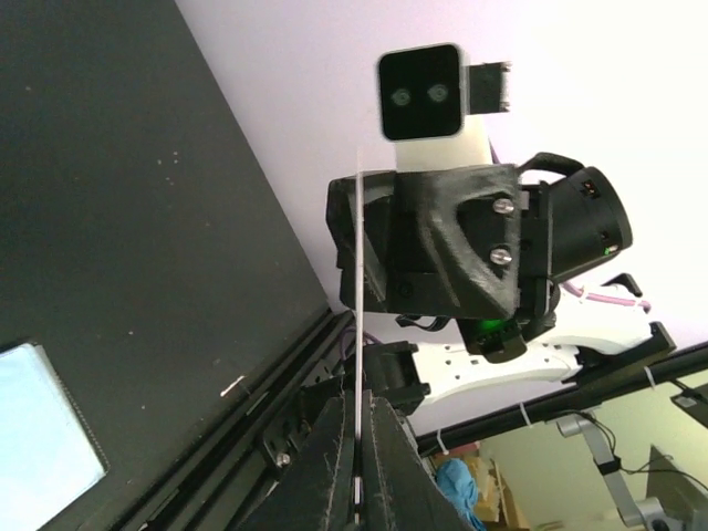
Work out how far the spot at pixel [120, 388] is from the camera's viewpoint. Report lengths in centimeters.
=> 32.1 centimeters.
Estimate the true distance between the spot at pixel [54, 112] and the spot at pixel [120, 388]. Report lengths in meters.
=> 0.249 meters.
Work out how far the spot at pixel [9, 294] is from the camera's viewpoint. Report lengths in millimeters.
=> 278 millimeters.
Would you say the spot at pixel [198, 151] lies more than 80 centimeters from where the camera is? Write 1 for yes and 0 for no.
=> 0
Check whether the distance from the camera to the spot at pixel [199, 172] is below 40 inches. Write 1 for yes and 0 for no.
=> 1
